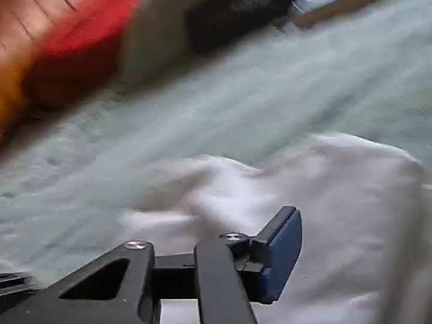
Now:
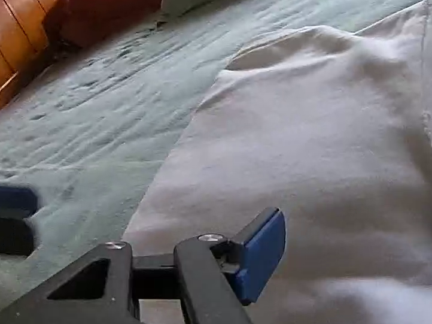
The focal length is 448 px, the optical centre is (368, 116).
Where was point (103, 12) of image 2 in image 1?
[73, 75]
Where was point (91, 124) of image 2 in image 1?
[45, 218]
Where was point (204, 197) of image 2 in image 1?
out of view
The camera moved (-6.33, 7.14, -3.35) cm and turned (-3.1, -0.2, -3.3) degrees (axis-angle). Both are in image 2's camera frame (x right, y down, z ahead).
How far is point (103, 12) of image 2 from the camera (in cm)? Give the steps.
Same point in image 1: (73, 75)
Lens distortion: too large to triangulate
Depth by eye ~ 103.8 cm
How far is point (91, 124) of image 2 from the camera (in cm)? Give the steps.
Same point in image 1: (45, 218)
Lens distortion: too large to triangulate
Depth by eye ~ 48.9 cm
